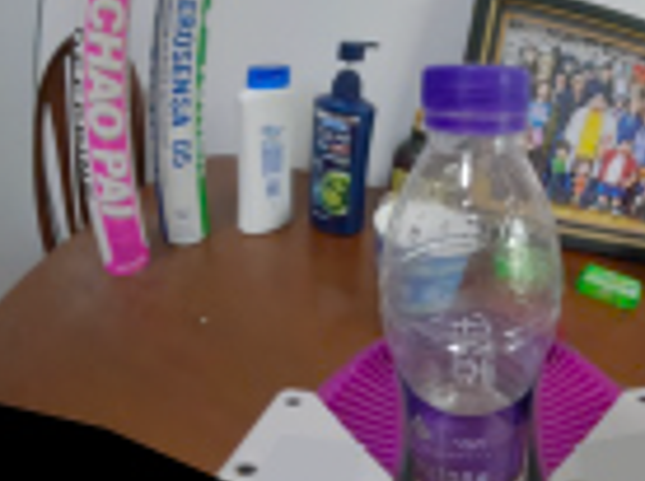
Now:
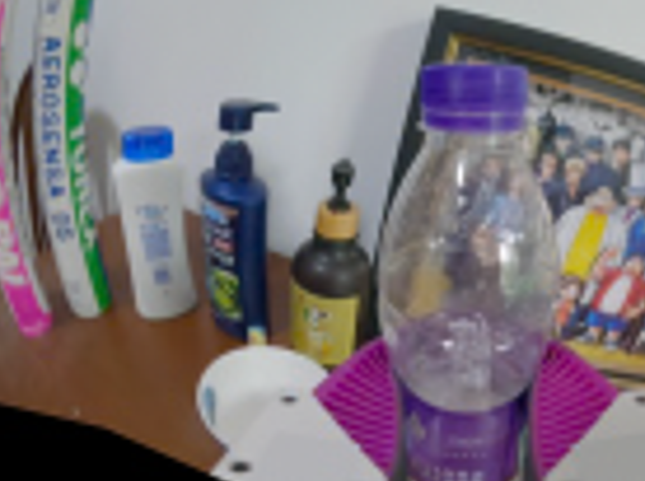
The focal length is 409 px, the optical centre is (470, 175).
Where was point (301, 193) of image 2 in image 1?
hidden
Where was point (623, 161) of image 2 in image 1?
[609, 77]
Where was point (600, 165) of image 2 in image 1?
[594, 80]
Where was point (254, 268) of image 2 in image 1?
[362, 167]
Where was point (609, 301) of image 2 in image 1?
[610, 174]
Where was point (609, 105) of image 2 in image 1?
[597, 40]
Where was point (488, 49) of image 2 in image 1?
[519, 6]
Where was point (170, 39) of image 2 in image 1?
[230, 9]
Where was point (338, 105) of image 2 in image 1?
[397, 51]
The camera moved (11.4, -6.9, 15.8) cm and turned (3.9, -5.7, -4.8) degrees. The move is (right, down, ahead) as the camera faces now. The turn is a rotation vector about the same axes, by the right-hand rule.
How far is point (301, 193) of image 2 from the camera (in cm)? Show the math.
In image 1: hidden, so can't triangulate
Estimated depth ≈ 47.5 cm
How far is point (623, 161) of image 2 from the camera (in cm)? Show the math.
In image 1: (609, 77)
Lens distortion: too large to triangulate
Estimated depth ≈ 36.2 cm
